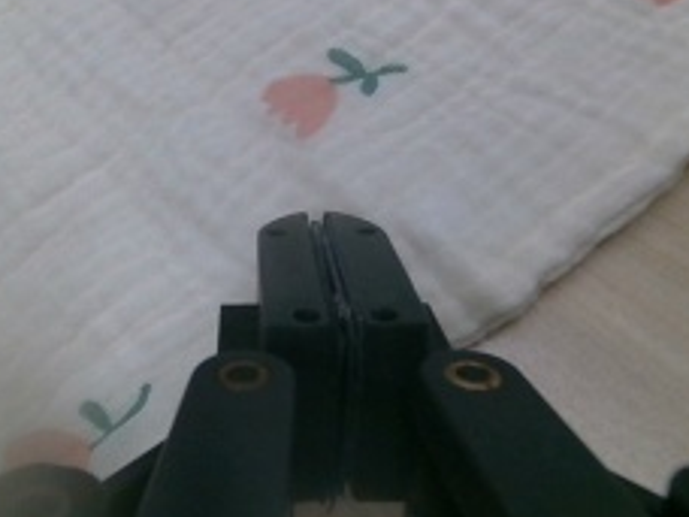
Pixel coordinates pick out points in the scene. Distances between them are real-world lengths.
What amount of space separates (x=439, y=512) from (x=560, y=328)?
43 millimetres

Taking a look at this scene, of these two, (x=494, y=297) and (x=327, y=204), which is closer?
(x=494, y=297)

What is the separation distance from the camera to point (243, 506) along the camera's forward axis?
0.173ft

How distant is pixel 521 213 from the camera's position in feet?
0.36

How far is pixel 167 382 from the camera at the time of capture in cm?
11.8

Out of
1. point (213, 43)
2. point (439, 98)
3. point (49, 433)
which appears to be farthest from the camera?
point (213, 43)

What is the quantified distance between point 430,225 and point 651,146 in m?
0.05

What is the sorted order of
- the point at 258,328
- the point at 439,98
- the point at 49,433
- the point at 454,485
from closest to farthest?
the point at 454,485 < the point at 258,328 < the point at 49,433 < the point at 439,98

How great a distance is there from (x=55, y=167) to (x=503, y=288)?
0.12 metres

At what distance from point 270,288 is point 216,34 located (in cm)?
11.3

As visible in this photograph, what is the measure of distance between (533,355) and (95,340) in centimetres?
8.2

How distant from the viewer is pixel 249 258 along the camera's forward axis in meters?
0.13

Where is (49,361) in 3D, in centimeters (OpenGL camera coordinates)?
(-6.0, -2.1, -12.9)

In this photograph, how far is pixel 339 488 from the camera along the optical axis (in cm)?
8.3

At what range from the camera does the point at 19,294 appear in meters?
0.14

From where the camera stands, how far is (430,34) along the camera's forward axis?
0.15 m

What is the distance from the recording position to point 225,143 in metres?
0.15

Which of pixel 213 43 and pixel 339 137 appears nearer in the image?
pixel 339 137

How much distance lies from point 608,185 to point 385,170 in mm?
41

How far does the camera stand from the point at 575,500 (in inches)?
2.19

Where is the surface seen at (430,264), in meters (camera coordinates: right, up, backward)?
(0.014, -0.001, -0.111)

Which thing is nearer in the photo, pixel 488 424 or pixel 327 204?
pixel 488 424

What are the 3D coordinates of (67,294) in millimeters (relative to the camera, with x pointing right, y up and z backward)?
(-61, -8, -139)
